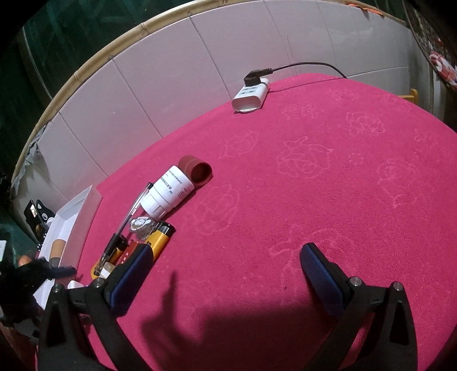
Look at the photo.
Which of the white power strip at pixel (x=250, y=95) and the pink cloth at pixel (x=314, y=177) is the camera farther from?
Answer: white power strip
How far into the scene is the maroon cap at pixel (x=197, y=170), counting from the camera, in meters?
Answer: 0.196
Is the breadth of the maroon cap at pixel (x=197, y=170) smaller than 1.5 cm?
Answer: nope
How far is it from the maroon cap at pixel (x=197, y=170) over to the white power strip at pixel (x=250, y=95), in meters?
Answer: 0.182
